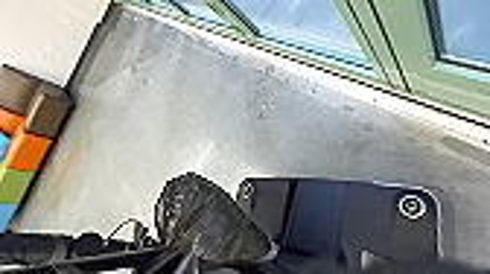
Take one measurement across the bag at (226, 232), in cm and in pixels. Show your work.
Real size ≈ 32.1 cm
Edge pixels: (157, 199), (267, 253)
Apparent size = √((267 - 157)² + (253 - 199)²) = 123 px
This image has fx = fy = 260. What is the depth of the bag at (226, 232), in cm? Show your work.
Distance = focal length × real size / apparent size = 260 × 32.1 / 123 = 67.9 cm
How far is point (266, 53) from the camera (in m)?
1.415
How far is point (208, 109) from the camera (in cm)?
161.1
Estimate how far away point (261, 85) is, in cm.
139.0
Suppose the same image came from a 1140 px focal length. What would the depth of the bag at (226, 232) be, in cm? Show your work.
Distance = focal length × real size / apparent size = 1140 × 32.1 / 123 = 297.5 cm
